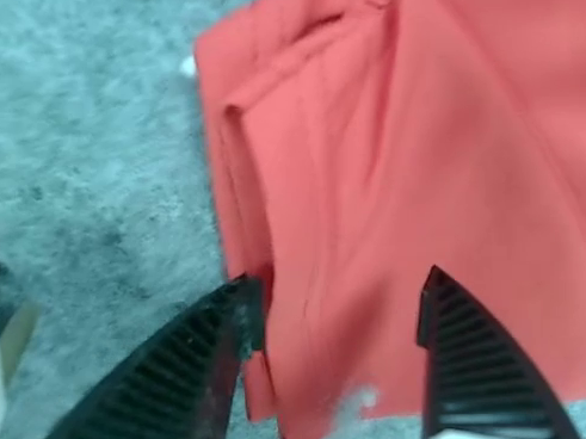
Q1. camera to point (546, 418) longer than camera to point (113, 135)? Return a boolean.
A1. False

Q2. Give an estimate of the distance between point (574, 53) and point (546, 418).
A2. Approximately 8.6 centimeters

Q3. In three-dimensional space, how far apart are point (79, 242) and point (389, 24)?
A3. Approximately 8.5 centimeters

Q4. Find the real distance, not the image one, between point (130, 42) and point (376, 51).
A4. Approximately 5.1 centimeters

